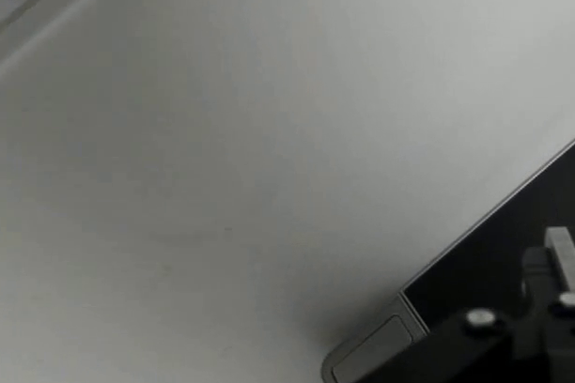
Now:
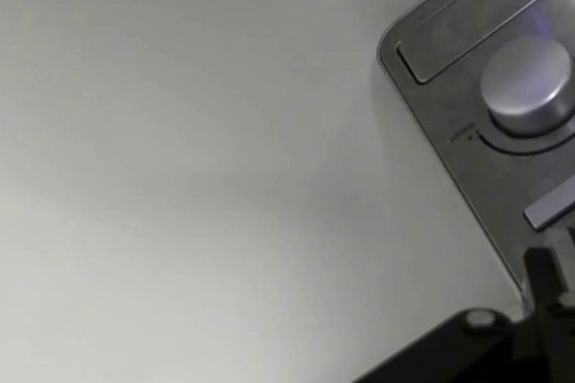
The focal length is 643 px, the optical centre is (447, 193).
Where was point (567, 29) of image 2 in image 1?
hidden
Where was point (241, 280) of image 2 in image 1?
out of view
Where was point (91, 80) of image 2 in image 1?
out of view
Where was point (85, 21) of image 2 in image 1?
out of view
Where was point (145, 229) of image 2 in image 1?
out of view
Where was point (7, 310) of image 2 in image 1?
out of view
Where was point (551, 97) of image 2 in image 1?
out of view
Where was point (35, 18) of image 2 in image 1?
out of view
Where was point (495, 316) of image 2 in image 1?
on the gripper
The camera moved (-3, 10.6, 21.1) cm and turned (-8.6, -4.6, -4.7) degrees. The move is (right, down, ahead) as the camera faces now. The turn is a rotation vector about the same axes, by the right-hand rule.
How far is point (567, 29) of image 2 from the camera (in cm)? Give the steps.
Match in image 1: hidden, so can't triangulate
Estimated depth ≈ 21.6 cm
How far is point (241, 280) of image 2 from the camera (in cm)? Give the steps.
Match in image 1: out of view, so can't triangulate
Estimated depth ≈ 34.6 cm
